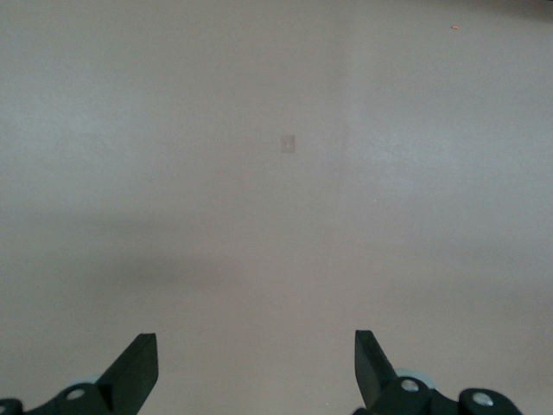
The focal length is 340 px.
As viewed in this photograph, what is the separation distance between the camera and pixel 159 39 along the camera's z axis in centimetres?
53.0

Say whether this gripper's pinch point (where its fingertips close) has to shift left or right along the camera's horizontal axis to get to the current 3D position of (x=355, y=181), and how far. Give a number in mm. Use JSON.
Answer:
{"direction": "right", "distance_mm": 140}

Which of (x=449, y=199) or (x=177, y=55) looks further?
(x=449, y=199)

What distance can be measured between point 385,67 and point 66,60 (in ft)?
1.691

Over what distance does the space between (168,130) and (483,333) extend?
0.664 metres

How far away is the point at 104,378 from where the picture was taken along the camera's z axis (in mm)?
115

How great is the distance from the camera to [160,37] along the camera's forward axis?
530 mm

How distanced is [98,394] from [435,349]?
64.2 centimetres

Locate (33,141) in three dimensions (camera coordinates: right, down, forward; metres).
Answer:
(-0.399, -0.113, 0.538)

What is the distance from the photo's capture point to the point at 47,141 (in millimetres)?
539

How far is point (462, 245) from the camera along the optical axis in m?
0.590

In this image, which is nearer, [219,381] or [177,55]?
[177,55]

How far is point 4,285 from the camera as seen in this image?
0.560m

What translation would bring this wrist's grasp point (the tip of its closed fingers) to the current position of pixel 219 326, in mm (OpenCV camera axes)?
(-95, 140, 422)

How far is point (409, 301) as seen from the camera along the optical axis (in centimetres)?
59.8

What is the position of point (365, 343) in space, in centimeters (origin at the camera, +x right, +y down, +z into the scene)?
(3.5, 5.3, 13.5)

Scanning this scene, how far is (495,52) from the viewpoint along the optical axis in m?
0.557

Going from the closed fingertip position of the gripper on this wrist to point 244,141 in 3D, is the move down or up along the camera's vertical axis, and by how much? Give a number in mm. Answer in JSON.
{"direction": "up", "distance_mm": 178}

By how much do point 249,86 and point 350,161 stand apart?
20.8 cm

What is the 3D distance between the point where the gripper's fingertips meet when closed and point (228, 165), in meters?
0.423

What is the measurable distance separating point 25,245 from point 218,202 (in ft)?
1.082

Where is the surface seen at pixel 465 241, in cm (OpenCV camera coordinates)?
(33.0, 5.4, 59.0)

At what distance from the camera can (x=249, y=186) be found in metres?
0.563

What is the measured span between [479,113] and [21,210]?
30.98 inches
